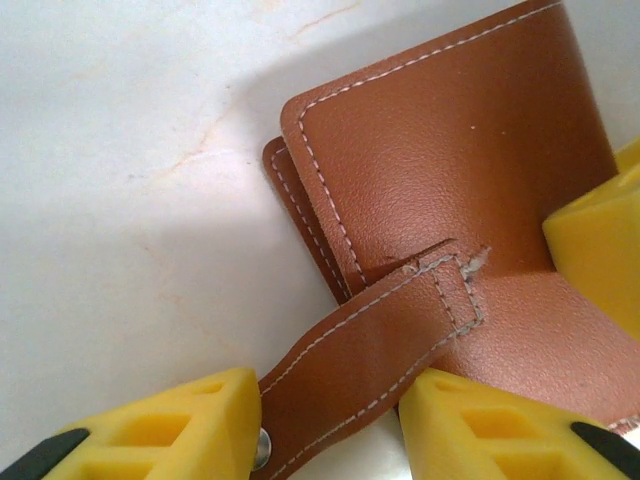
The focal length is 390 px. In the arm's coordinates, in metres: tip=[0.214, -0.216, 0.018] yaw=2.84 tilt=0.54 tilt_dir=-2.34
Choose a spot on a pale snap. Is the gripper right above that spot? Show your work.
Pale snap: at (262, 447)
Where the gripper would land: (327, 385)
Error right in the picture ≈ -0.016 m
Error up in the picture ≈ -0.010 m
Picture right, in the arm's axes = (cos(yaw), sin(yaw)) = (cos(2.84), sin(2.84)) = (-0.955, 0.297)
Picture up, in the arm's axes = (-sin(yaw), cos(yaw)) = (-0.297, -0.955)
Move = error right * picture right + error up * picture up = -0.016 * (-0.955, 0.297) + (-0.010) * (-0.297, -0.955) = (0.018, 0.005) m
Goal = tip + move = (0.214, -0.216) + (0.018, 0.005) = (0.232, -0.211) m
Distance to move = sqrt(0.018^2 + 0.005^2) = 0.019 m
Lined up (within 0.02 m)? 0.019 < 0.02, so yes
